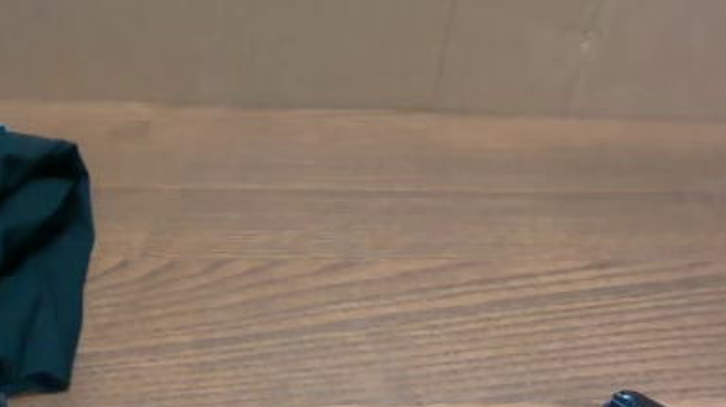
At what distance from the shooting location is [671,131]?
684mm

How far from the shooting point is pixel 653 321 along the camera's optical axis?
40.1cm

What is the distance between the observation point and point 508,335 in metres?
0.37

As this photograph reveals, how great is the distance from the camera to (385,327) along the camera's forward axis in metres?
0.36

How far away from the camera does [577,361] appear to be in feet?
1.18

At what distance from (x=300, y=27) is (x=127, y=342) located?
365 millimetres

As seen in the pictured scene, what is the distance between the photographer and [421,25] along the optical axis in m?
0.61

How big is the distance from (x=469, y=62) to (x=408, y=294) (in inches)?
12.87

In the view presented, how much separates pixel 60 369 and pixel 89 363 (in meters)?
0.02

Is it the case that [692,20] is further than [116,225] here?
Yes

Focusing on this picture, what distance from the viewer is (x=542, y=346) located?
0.37m

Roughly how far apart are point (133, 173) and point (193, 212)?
0.247 ft

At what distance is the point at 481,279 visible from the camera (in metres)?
0.41

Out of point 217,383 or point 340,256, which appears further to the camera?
point 340,256

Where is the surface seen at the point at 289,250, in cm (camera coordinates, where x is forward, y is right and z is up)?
(41.4, -5.0, -3.1)

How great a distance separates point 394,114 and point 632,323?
12.58 inches

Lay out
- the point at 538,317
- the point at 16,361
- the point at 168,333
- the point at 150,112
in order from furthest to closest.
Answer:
the point at 150,112 > the point at 538,317 > the point at 168,333 > the point at 16,361

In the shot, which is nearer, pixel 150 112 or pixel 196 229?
pixel 196 229

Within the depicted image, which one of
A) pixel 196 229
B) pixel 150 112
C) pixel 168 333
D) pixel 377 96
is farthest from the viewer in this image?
pixel 377 96

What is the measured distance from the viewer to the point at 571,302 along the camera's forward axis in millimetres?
407

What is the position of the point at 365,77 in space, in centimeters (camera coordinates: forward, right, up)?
(62.6, 0.2, 12.6)

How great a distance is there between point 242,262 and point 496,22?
0.38 metres

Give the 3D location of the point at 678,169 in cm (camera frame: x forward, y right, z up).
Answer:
(60.3, 29.1, 3.1)
